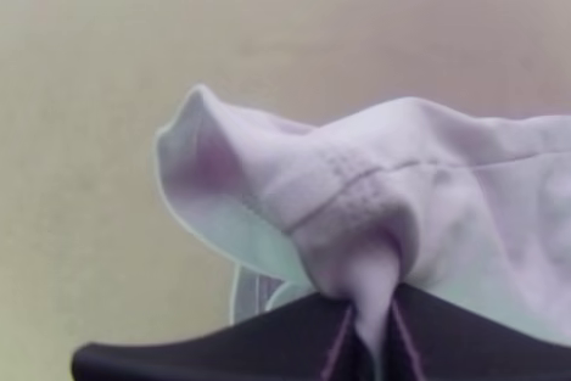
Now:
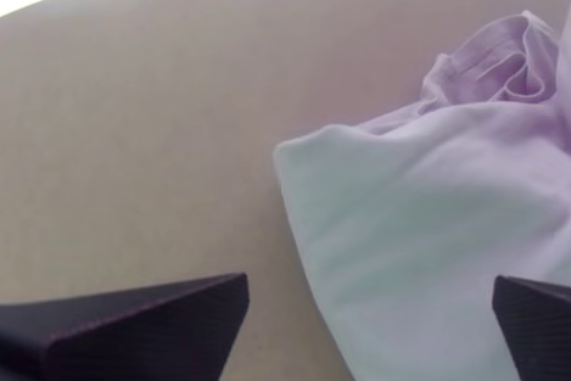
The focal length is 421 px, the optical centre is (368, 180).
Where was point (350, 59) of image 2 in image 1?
out of view
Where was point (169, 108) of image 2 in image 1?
out of view
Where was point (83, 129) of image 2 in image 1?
[541, 8]
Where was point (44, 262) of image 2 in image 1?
[520, 115]
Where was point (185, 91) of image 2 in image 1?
out of view
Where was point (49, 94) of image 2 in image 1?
out of view
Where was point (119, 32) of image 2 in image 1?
out of view
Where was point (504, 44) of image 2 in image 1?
out of view
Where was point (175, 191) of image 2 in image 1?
out of view
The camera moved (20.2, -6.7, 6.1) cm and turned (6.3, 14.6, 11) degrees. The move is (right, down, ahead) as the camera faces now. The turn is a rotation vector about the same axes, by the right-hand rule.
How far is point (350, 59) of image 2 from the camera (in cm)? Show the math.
In image 1: out of view, so can't triangulate
Depth: about 29.8 cm
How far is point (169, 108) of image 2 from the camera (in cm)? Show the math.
In image 1: out of view, so can't triangulate
Depth: about 23.9 cm
